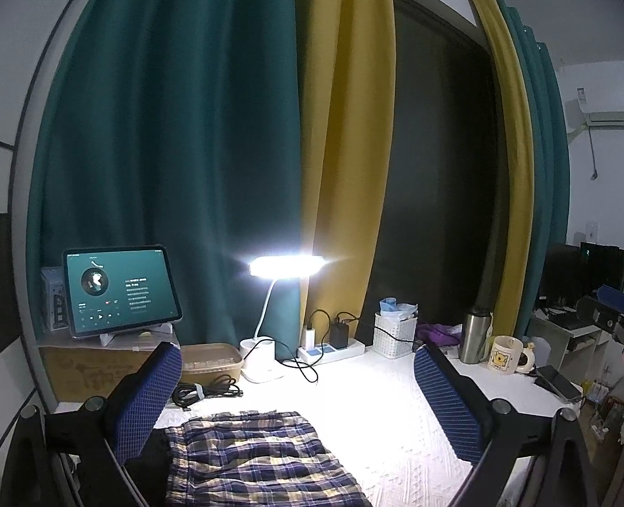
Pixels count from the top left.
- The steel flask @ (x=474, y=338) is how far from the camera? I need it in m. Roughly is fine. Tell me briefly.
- The steel flask @ (x=474, y=338) sits 0.63 m from the camera.
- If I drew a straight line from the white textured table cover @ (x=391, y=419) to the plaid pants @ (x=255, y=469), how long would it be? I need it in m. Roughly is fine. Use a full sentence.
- In the real scene, the white textured table cover @ (x=391, y=419) and the plaid pants @ (x=255, y=469) are separated by 0.29 m, point to point.
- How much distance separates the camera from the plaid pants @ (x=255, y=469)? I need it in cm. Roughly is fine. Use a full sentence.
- The plaid pants @ (x=255, y=469) lies at roughly 28 cm from the camera.
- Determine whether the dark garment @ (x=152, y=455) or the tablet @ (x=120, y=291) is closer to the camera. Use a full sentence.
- Between the dark garment @ (x=152, y=455) and the tablet @ (x=120, y=291), the one more in the foreground is the dark garment.
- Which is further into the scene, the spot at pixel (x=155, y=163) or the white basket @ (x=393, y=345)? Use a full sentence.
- Of the spot at pixel (x=155, y=163) and the white basket @ (x=393, y=345), the one with the larger depth is the white basket @ (x=393, y=345).
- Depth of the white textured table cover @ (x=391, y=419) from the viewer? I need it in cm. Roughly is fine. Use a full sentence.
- Measured from the camera, the white textured table cover @ (x=391, y=419) is 45 cm away.
